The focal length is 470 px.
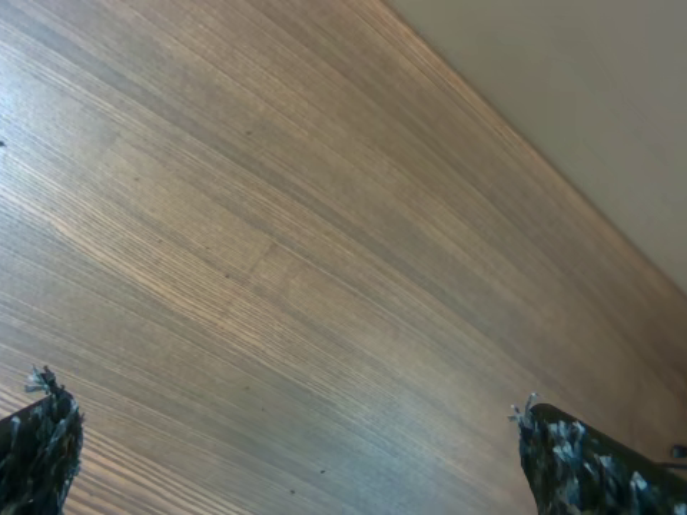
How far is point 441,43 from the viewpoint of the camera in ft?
1.691

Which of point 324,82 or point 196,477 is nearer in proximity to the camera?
point 196,477

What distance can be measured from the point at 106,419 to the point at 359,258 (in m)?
0.277

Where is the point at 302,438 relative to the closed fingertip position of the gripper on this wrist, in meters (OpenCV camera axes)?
(-0.032, 0.143, 0.357)

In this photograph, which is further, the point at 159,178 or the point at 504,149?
the point at 504,149

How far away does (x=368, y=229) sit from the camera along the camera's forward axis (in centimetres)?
48.7

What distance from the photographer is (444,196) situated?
1.735 ft

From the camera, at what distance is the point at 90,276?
1.221 ft

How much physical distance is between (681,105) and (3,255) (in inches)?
23.69

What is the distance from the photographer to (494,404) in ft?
1.822

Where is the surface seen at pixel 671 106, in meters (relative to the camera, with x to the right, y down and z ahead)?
(0.304, -0.140, 0.451)

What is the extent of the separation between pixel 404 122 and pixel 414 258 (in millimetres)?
147

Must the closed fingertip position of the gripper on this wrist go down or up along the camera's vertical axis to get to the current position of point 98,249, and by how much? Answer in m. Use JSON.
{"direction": "up", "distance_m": 0.041}

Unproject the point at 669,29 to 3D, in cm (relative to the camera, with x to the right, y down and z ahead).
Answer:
(26.0, -18.3, 38.9)

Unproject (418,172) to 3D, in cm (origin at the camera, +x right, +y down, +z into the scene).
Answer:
(8.1, -9.3, 51.5)

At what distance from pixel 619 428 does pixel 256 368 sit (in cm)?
51.5

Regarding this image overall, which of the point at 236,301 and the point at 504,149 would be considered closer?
the point at 236,301

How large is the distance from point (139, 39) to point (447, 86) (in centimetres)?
32.6

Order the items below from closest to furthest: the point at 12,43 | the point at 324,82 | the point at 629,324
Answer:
the point at 12,43 < the point at 324,82 < the point at 629,324

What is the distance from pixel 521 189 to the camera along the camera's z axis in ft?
1.896

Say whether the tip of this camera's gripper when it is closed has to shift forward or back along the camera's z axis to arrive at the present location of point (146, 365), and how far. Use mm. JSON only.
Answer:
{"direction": "forward", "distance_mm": 295}

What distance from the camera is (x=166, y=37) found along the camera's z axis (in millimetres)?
402

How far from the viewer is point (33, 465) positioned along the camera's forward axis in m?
0.077

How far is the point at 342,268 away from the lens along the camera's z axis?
0.473 metres

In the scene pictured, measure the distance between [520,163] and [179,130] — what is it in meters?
0.399

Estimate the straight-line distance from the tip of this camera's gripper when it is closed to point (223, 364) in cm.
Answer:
34.6

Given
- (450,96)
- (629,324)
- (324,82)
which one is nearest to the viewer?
(324,82)
